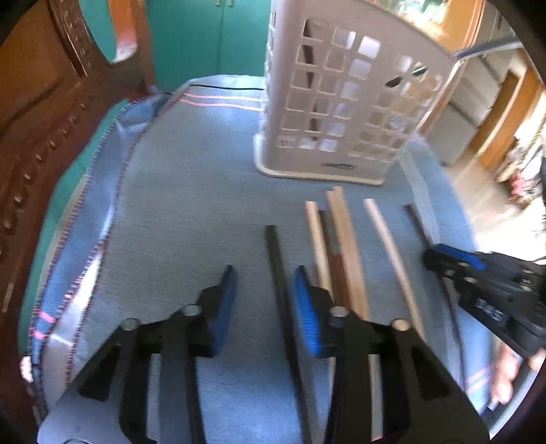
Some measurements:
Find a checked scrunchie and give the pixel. The camera can't see the checked scrunchie from here.
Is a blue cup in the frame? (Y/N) N
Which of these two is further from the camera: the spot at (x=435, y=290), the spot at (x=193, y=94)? The spot at (x=193, y=94)
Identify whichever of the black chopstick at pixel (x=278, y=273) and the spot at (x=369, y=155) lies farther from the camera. The spot at (x=369, y=155)
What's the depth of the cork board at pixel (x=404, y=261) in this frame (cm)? I don't see a cork board.
